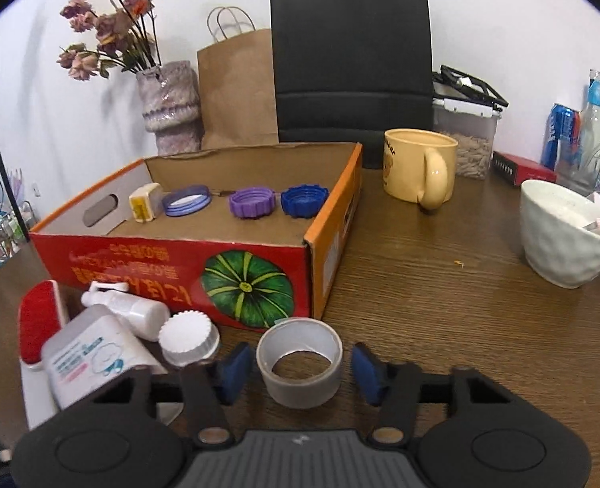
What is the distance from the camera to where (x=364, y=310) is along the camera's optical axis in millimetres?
201

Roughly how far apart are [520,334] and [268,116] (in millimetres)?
510

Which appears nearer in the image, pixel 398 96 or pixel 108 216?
pixel 108 216

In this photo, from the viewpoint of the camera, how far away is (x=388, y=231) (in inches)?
11.48

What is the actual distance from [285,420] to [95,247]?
185 mm

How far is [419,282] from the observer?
22.1cm

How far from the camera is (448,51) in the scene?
407 mm

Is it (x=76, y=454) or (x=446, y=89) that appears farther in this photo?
(x=446, y=89)

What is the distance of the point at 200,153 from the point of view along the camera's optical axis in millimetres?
387

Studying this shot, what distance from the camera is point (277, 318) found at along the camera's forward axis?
0.17 metres

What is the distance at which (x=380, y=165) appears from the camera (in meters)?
0.46

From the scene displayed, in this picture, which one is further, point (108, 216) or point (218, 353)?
point (108, 216)

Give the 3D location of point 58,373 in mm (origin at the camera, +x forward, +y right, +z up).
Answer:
(112, -135, -66)

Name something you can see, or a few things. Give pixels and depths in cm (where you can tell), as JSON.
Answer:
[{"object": "white bowl", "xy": [564, 229]}, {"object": "flower vase", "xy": [173, 106], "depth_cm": 54.6}, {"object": "red cardboard box", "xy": [182, 265], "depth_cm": 17.1}, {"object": "grey tape roll", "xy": [299, 364], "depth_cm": 16.4}, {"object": "food container", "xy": [465, 125], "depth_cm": 38.5}, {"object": "white cap", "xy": [188, 338], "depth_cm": 16.9}]

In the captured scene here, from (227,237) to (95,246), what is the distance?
14.0cm

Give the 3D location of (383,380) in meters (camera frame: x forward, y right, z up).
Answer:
(0.088, 0.028, -0.044)

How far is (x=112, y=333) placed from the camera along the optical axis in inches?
5.46

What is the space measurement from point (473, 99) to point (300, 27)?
29.0cm
